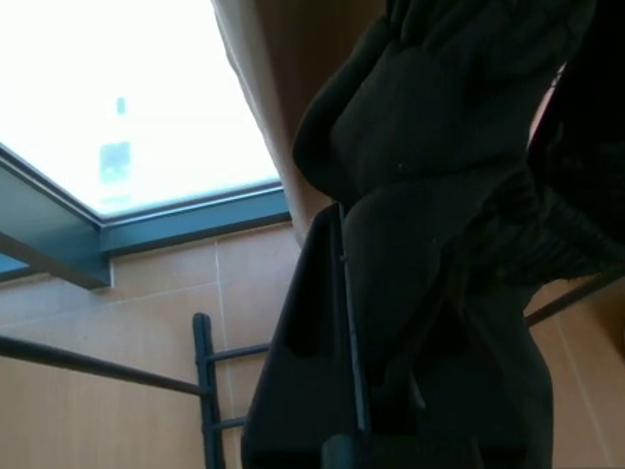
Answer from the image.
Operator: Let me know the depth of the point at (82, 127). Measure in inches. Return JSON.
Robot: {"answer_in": 37.5}
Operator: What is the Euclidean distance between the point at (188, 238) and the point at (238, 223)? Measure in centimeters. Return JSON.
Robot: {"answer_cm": 15.6}
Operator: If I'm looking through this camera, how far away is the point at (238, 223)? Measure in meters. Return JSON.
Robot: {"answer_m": 1.299}
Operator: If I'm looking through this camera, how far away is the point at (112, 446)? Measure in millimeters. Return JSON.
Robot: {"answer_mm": 1145}
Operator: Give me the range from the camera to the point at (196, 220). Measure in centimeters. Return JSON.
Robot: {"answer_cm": 130.8}
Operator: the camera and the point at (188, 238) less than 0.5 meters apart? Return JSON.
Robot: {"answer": false}
